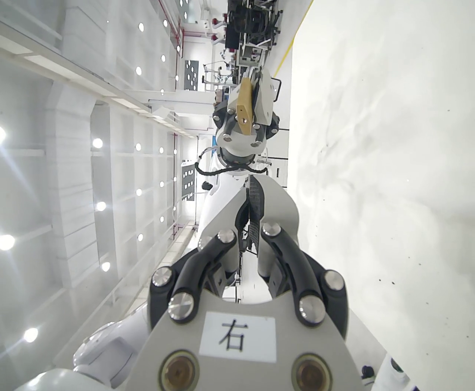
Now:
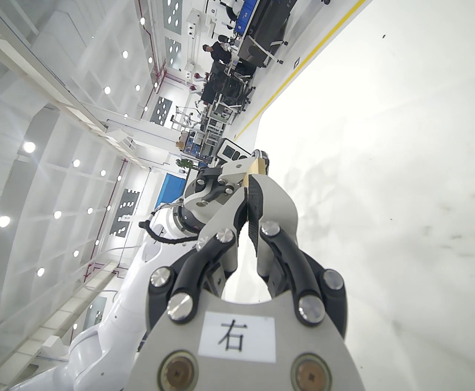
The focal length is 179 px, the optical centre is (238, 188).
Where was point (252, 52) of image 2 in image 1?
out of view
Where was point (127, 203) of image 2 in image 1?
[188, 172]
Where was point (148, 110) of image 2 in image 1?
[180, 78]
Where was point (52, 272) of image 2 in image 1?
[149, 236]
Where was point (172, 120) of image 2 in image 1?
[203, 81]
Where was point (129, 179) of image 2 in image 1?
[183, 150]
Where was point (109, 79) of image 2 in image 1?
[135, 58]
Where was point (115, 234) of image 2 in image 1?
[186, 199]
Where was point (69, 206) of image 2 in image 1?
[145, 183]
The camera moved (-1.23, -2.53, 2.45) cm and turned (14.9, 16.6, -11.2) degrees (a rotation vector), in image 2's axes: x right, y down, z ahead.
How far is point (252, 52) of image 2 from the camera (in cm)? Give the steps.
In image 1: out of view, so can't triangulate
Depth ≈ 320.0 cm
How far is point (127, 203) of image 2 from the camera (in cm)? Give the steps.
In image 1: (188, 172)
Lens distortion: small
Without the rotation = (188, 172) rotated by (-14.9, -16.6, 11.2) degrees = (125, 203)
Disparity in x = 125 − 127 = -2 px, too small to triangulate
Depth ≈ 541.0 cm
